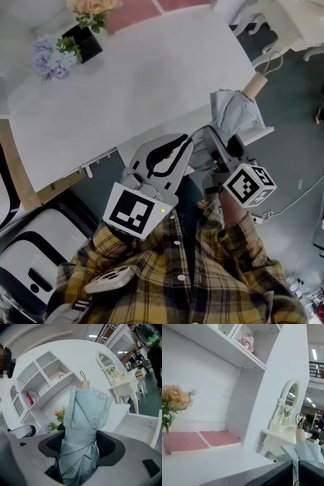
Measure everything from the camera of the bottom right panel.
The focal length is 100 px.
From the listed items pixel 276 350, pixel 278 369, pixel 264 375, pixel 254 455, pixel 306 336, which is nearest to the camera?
pixel 254 455

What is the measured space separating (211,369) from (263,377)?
0.327m

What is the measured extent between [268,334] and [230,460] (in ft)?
2.638

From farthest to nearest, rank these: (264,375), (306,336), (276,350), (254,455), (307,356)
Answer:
(307,356), (306,336), (276,350), (264,375), (254,455)

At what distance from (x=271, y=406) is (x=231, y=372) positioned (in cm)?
64.8

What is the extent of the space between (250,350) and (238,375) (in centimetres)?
21.2

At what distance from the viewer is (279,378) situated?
114.9cm

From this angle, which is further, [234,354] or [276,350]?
[276,350]

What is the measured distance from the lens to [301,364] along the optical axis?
1502 millimetres

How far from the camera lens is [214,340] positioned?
454mm

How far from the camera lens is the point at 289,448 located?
180 mm

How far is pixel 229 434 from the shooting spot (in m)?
0.733

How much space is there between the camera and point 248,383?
0.690 m

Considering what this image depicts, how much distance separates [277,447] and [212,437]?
2.256 ft

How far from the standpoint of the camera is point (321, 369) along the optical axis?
323.0 centimetres

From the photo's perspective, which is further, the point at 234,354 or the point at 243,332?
the point at 243,332

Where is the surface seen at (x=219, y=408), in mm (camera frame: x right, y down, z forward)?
(-163, 22, 763)

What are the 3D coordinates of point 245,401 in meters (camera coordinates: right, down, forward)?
(0.016, -0.021, 0.681)

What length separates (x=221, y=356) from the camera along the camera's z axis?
64.1 centimetres

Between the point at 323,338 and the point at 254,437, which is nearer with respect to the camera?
the point at 254,437

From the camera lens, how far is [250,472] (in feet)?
0.264

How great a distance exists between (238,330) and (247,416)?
18.29 inches

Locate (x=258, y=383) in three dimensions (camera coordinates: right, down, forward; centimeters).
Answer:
(9.2, -13.6, 62.9)
